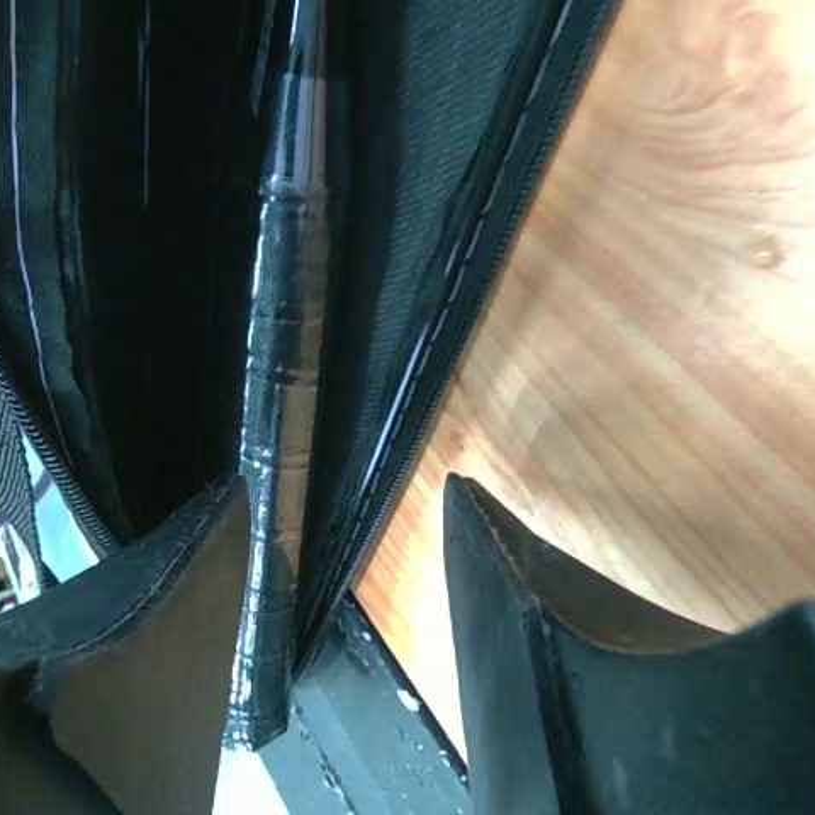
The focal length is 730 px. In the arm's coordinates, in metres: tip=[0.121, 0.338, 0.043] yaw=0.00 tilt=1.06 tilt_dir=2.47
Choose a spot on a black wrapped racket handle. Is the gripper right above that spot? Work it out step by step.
Black wrapped racket handle: pixel (284, 374)
Where the gripper would land: (419, 462)
Offset right in the image ≈ -0.010 m
Offset up in the image ≈ 0.023 m
Image right, in the arm's axes = (cos(yaw), sin(yaw)) = (cos(0.00), sin(0.00)) = (1.000, 0.000)
Image up, in the arm's axes = (-sin(yaw), cos(yaw)) = (0.000, 1.000)
Move = offset right · image right + offset up · image up = -0.010 · (1.000, 0.000) + 0.023 · (0.000, 1.000) = (-0.010, 0.023) m
Target = tip + move = (0.121, 0.338) + (-0.010, 0.023) = (0.111, 0.361) m
Length of the move = √((-0.010)² + 0.023²) = 0.025 m
Lined up (within 0.02 m)? 0.025 ≥ 0.02, so no
